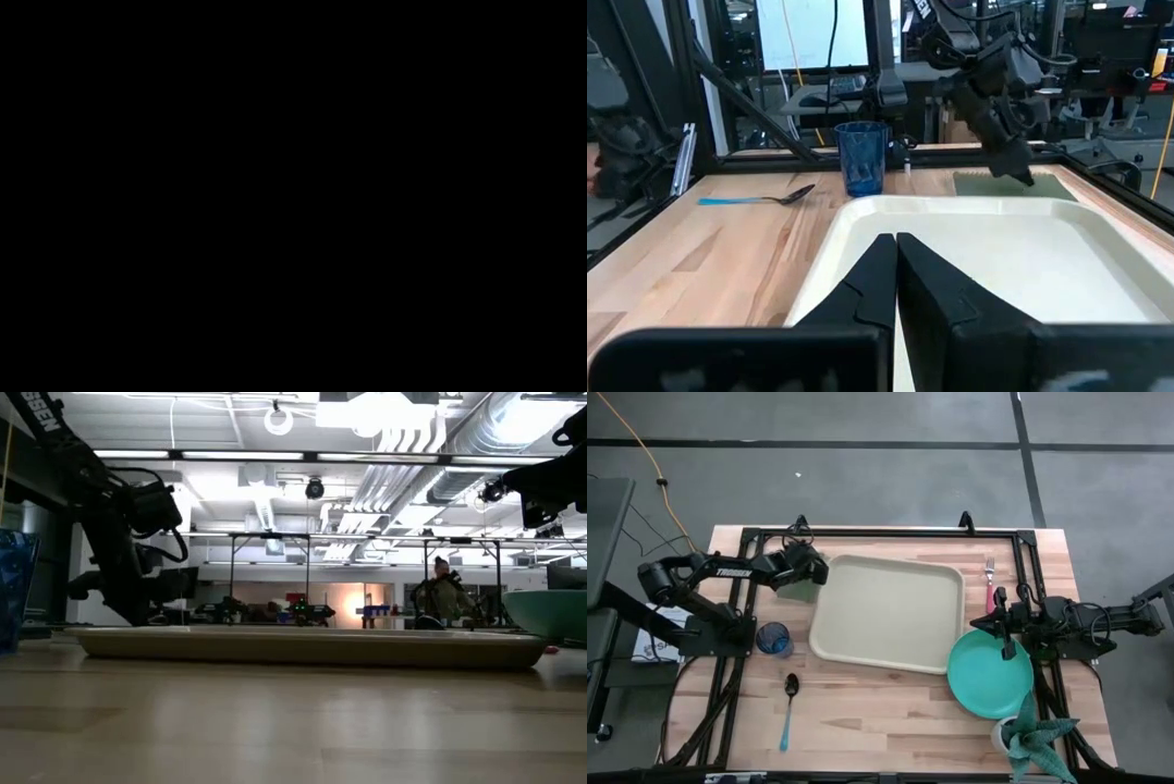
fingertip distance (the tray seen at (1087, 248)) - 43 centimetres
